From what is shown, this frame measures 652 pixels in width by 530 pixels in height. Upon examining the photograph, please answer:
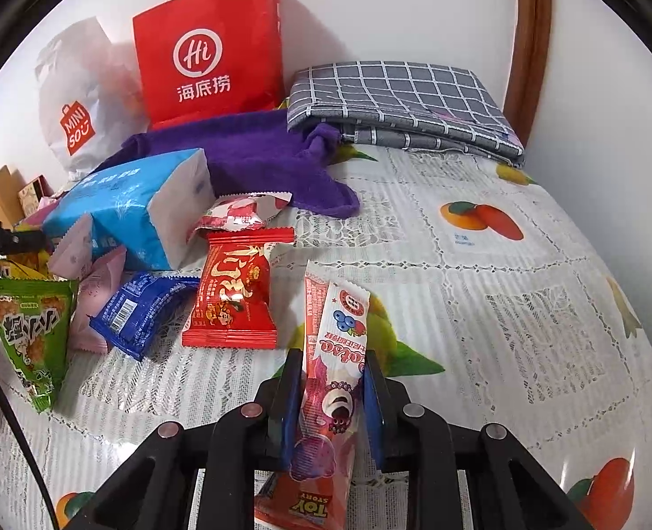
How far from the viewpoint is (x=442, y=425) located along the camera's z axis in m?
0.064

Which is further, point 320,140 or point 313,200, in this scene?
point 320,140

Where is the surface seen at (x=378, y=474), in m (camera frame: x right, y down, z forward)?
(0.020, 0.082, 0.084)

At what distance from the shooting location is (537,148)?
0.397m

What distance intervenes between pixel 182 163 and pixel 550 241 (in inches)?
12.26

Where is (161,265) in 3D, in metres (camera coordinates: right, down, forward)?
(-0.114, -0.002, 0.166)

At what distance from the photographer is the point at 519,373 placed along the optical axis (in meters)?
0.108

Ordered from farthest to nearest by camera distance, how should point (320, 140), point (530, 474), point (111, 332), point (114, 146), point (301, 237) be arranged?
point (114, 146), point (320, 140), point (301, 237), point (111, 332), point (530, 474)

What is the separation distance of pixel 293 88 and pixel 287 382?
40.9 cm

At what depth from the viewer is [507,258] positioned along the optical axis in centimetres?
17.4

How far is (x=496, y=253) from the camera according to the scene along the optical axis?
0.177 metres

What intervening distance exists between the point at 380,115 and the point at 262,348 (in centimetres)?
28.7

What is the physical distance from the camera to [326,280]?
120mm

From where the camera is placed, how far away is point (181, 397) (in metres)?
0.106

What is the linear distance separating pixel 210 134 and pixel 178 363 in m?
0.367

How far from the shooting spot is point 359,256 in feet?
0.574

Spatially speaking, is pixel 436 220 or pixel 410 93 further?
pixel 410 93
